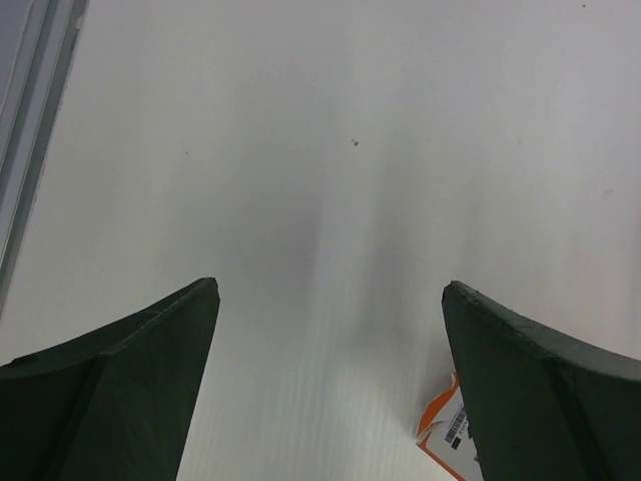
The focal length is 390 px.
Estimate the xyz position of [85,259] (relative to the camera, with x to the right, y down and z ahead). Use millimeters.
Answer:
(-146, 11, 236)

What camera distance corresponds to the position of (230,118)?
25.1 cm

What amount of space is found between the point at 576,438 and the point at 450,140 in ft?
0.721

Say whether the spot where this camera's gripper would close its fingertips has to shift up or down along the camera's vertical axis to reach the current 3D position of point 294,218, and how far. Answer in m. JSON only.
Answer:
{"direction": "up", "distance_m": 0.033}

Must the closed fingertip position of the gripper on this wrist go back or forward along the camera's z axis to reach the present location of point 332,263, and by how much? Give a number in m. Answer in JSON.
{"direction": "forward", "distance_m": 0.096}

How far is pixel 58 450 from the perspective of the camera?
0.219ft

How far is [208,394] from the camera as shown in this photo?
232 millimetres

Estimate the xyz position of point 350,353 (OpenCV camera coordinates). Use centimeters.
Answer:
(1.5, 6.9, 24.0)

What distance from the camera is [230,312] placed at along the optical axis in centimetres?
23.8

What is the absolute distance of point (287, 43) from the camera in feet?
0.850

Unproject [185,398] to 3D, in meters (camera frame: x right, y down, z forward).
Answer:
(-0.043, 0.048, 0.119)

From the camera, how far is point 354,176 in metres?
0.252

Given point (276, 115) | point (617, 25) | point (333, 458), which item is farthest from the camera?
point (617, 25)

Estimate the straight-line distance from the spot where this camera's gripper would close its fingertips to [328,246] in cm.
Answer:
9.8

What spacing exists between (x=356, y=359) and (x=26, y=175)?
234 millimetres

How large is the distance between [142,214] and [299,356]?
0.427 feet

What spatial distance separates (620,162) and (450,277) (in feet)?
0.479

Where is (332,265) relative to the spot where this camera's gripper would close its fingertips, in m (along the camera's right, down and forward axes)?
(0.003, -0.004, 0.096)

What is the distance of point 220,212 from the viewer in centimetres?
24.4

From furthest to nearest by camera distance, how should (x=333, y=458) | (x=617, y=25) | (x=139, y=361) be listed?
(x=617, y=25) → (x=333, y=458) → (x=139, y=361)

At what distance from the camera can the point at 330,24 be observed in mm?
262

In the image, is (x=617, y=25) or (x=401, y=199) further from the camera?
(x=617, y=25)

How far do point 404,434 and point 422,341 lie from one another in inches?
2.25

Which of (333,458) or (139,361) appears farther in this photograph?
(333,458)

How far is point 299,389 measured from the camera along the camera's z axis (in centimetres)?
23.6

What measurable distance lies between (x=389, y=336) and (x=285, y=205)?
0.340ft
